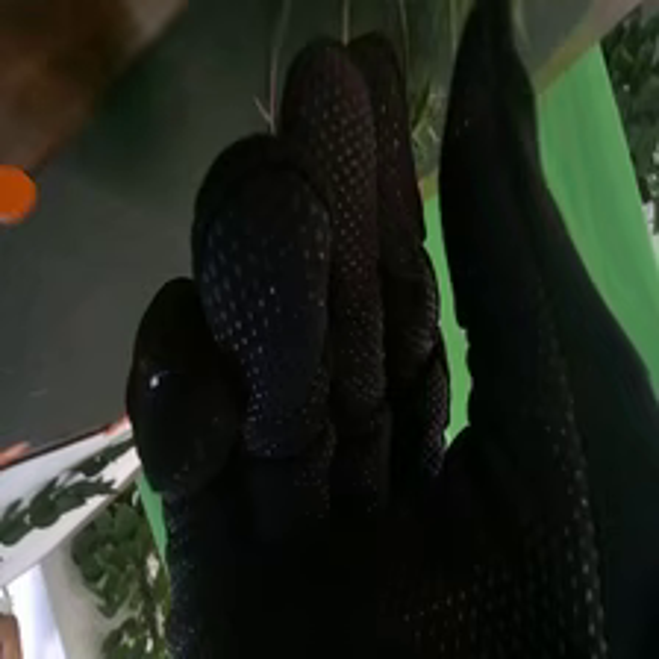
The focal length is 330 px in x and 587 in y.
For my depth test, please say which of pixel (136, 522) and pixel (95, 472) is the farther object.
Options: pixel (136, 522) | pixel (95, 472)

pixel (136, 522)

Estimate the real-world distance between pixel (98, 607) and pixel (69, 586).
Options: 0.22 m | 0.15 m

0.22 m

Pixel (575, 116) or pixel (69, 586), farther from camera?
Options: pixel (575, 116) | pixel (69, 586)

pixel (69, 586)

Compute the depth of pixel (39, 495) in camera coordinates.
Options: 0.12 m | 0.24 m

0.24 m

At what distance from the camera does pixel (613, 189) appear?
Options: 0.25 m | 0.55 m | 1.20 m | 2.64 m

1.20 m

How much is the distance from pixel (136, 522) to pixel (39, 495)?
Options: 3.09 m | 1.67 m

3.09 m

